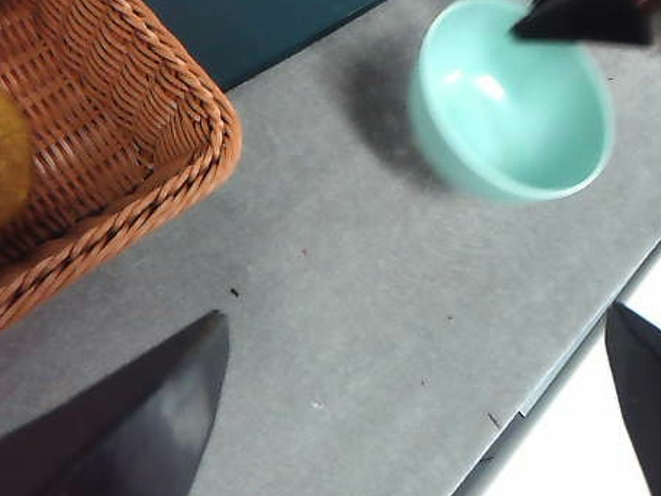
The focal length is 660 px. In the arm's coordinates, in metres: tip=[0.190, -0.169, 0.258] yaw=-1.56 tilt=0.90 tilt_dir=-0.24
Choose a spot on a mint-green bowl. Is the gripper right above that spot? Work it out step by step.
Mint-green bowl: pixel (513, 116)
Going straight down, the gripper lands at: (278, 457)
Offset right in the image ≈ 0.129 m
Offset up in the image ≈ 0.204 m
Image right, in the arm's axes = (cos(yaw), sin(yaw)) = (cos(-1.56), sin(-1.56)) = (0.011, -1.000)
Image up, in the arm's axes = (-sin(yaw), cos(yaw)) = (1.000, 0.011)
Move = offset right × image right + offset up × image up = 0.129 × (0.011, -1.000) + 0.204 × (1.000, 0.011) = (0.205, -0.127) m
New position = tip + move = (0.190, -0.169) + (0.205, -0.127) = (0.395, -0.296) m
Distance to move = √(0.205² + (-0.127)²) = 0.241 m
Lined up (within 0.02 m)? 0.241 ≥ 0.02, so no
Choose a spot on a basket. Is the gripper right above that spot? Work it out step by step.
Basket: pixel (136, 134)
Going straight down, the gripper lands at: (278, 457)
Offset right in the image ≈ -0.090 m
Offset up in the image ≈ 0.150 m
Image right, in the arm's axes = (cos(yaw), sin(yaw)) = (cos(-1.56), sin(-1.56)) = (0.011, -1.000)
Image up, in the arm's axes = (-sin(yaw), cos(yaw)) = (1.000, 0.011)
Move = offset right × image right + offset up × image up = -0.090 × (0.011, -1.000) + 0.150 × (1.000, 0.011) = (0.149, 0.092) m
New position = tip + move = (0.190, -0.169) + (0.149, 0.092) = (0.339, -0.077) m
Distance to move = √(0.149² + 0.092²) = 0.175 m
Lined up (within 0.02 m)? 0.175 ≥ 0.02, so no
